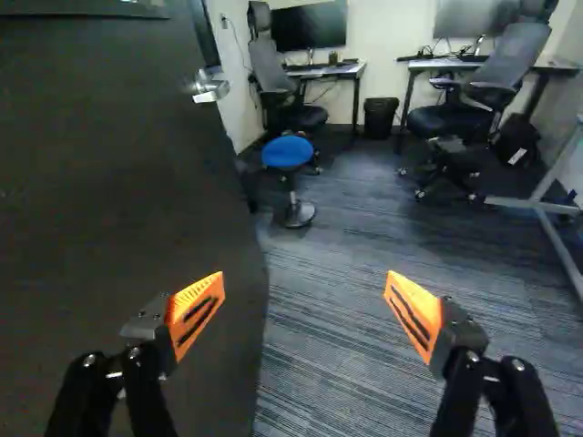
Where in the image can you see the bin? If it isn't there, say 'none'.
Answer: (381, 116)
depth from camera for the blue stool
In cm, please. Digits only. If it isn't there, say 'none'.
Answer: 127.1
